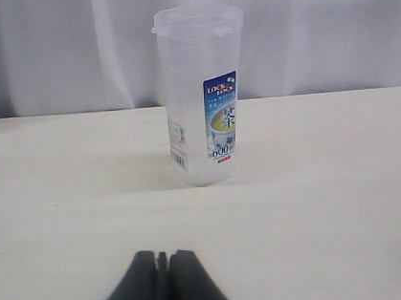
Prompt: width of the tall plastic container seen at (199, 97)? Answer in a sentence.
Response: The span of the tall plastic container seen at (199, 97) from edge to edge is 0.073 meters.

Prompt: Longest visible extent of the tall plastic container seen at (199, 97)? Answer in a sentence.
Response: Tip to tip, the tall plastic container seen at (199, 97) measures about 0.179 meters.

